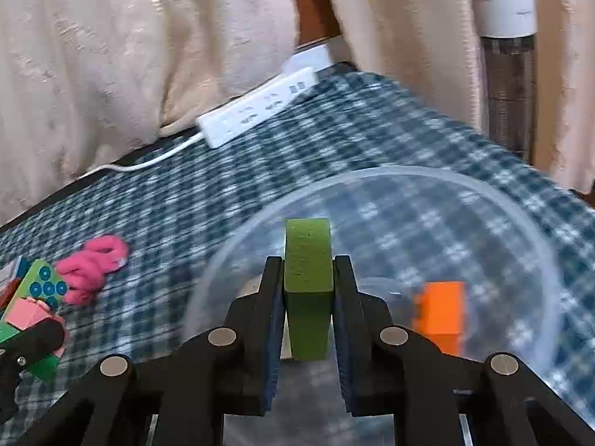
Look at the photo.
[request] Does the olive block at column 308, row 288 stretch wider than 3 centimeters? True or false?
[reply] false
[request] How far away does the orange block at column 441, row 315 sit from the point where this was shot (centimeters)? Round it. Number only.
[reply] 16
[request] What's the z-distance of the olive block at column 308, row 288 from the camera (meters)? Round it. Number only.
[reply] 0.10
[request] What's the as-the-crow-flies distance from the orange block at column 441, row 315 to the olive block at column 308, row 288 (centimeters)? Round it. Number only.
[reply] 10
